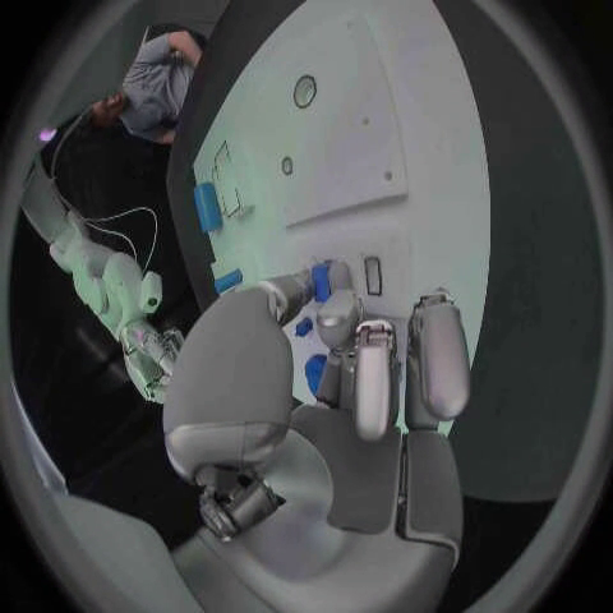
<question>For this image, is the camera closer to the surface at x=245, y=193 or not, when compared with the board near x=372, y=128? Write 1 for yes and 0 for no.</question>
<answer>0</answer>
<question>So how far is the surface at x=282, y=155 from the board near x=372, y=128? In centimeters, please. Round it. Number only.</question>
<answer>8</answer>
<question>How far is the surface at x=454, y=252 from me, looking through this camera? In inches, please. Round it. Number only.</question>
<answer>3</answer>
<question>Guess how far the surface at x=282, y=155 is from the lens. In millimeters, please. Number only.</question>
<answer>128</answer>
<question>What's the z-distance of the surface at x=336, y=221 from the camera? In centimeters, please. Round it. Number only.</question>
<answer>13</answer>
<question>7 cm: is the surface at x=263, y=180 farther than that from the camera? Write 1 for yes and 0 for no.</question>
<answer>1</answer>
